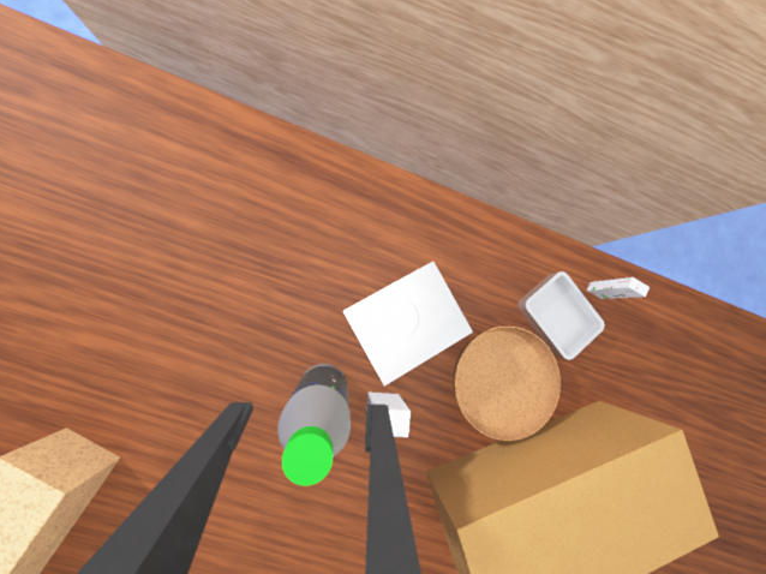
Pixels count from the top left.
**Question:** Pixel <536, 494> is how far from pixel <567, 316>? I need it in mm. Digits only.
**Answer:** 217

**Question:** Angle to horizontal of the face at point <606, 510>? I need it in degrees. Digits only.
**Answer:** 0

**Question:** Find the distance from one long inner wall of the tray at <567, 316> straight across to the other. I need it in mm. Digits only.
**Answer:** 63

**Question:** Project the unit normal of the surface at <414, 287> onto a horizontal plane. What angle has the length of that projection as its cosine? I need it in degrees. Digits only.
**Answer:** 90

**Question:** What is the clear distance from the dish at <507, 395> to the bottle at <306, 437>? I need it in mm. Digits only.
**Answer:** 123

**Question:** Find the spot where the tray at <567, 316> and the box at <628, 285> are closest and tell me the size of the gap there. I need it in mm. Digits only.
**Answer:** 20

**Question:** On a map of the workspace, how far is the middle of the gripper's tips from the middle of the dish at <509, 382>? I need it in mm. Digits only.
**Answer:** 214

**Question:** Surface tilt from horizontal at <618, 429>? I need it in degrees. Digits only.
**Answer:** 90

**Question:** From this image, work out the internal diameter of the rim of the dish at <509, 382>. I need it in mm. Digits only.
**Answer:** 129

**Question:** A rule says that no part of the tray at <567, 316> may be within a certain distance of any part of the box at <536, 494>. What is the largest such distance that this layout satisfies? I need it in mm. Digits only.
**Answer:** 69

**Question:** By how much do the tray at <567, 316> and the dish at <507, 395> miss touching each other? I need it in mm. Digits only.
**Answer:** 12

